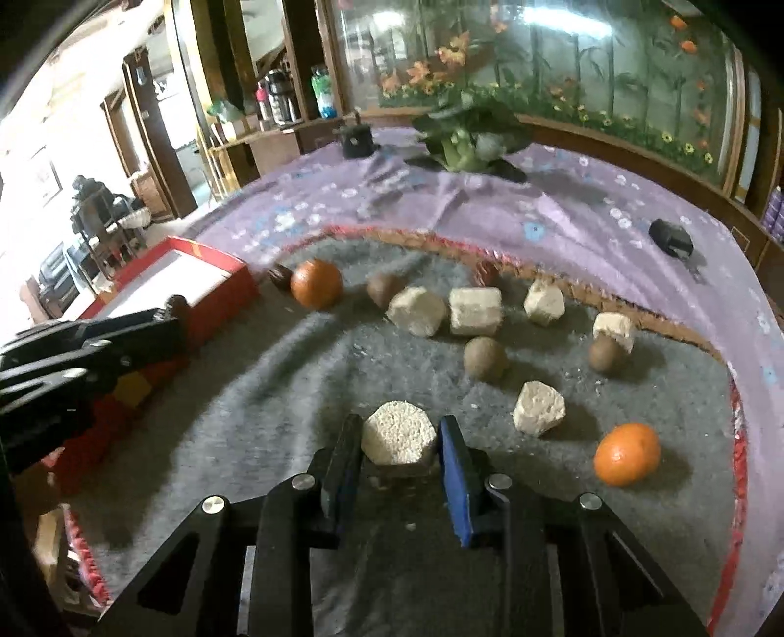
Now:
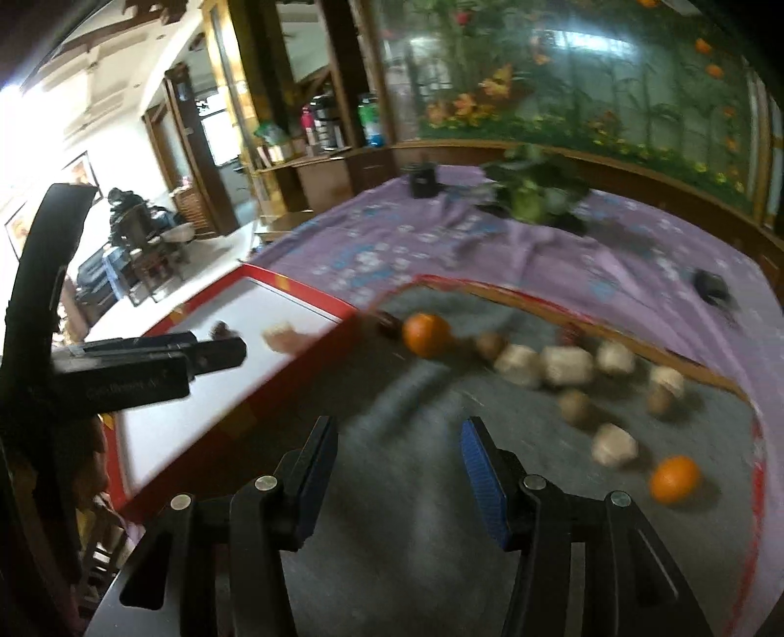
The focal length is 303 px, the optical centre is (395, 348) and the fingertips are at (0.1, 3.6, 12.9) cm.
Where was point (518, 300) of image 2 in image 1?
[428, 242]
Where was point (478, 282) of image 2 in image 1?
[387, 229]
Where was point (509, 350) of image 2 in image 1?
[403, 293]
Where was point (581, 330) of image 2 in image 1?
[499, 271]
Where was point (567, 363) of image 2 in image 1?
[473, 305]
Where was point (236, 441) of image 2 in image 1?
[134, 412]
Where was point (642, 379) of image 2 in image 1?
[582, 328]
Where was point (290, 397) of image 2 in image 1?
[181, 361]
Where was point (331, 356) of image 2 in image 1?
[218, 315]
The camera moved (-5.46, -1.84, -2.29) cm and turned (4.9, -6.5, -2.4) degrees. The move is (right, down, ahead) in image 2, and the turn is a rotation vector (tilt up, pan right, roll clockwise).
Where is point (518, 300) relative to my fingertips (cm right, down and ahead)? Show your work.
Match in image 1: (428, 242)
Lens distortion: too large to triangulate
Depth by eye ~ 25.0 cm
Right of the camera ~ 10.9 cm
Down from the camera ~ -4.3 cm
Offset = (right, down, depth) - fingertips = (10.9, -4.3, 25.0) - (0.1, 3.6, 12.9) = (10.8, -7.9, 12.1) cm
Is that point where the fingertips would close? no
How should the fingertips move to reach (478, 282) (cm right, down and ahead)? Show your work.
Match in image 1: (387, 229)
Lens distortion: too large to triangulate
Depth by eye ~ 27.6 cm
Right of the camera ~ 7.9 cm
Down from the camera ~ -6.2 cm
Offset = (right, down, depth) - fingertips = (7.9, -6.2, 27.6) - (0.1, 3.6, 12.9) = (7.8, -9.8, 14.7) cm
Is that point where the fingertips would close? no
